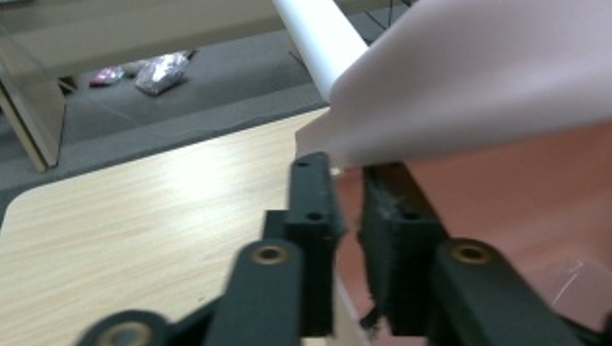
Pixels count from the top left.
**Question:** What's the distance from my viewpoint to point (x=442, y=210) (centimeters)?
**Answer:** 24.6

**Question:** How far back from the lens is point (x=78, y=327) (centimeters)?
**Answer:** 29.4

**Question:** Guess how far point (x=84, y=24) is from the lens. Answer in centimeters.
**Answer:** 133.4

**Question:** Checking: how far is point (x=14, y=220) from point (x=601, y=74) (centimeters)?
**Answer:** 45.5

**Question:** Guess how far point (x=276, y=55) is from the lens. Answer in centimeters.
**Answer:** 218.2

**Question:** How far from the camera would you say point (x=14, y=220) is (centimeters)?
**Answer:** 38.8

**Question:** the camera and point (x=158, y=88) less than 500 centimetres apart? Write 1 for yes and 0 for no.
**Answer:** 1

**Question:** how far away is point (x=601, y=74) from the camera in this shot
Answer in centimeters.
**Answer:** 6.0

